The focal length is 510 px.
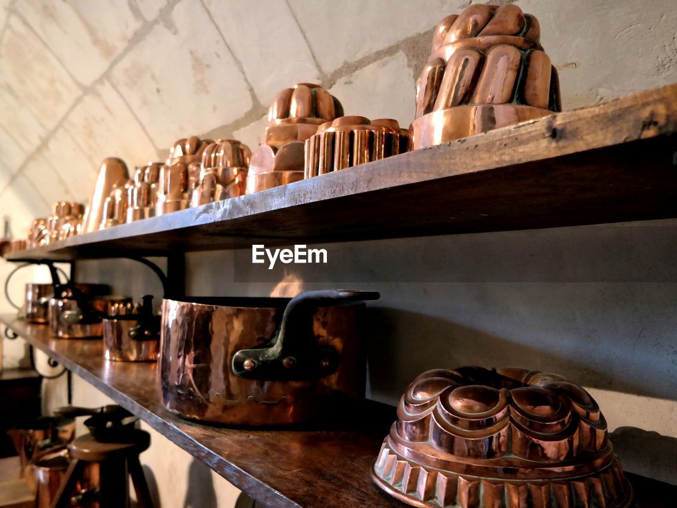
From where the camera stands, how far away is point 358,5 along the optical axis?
826 mm

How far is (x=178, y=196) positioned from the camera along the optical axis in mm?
883

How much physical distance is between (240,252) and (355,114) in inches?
17.1

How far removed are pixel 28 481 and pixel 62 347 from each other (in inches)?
33.6

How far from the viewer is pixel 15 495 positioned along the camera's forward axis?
6.04 feet

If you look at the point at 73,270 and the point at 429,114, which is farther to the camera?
the point at 73,270

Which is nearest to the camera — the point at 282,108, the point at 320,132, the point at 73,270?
the point at 320,132

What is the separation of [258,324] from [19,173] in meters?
3.22

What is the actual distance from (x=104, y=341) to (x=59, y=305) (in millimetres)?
530

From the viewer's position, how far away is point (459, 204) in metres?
0.45

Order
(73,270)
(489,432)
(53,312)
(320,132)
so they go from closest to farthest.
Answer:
1. (489,432)
2. (320,132)
3. (53,312)
4. (73,270)

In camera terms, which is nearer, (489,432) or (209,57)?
(489,432)

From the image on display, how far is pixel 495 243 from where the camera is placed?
63 cm

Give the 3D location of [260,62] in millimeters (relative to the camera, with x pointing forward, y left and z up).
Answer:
(1069, 164, 405)

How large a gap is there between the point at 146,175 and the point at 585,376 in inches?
35.4

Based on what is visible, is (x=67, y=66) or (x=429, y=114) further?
(x=67, y=66)

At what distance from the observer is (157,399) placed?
0.79 m

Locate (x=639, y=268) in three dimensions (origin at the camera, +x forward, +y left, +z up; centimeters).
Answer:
(50, -30, -1)

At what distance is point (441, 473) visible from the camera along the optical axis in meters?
0.39

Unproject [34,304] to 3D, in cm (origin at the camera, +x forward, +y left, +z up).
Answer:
(208, 124, -20)

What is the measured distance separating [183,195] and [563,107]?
62cm

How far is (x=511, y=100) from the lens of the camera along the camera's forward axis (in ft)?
1.28

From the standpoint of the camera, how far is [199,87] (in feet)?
4.20
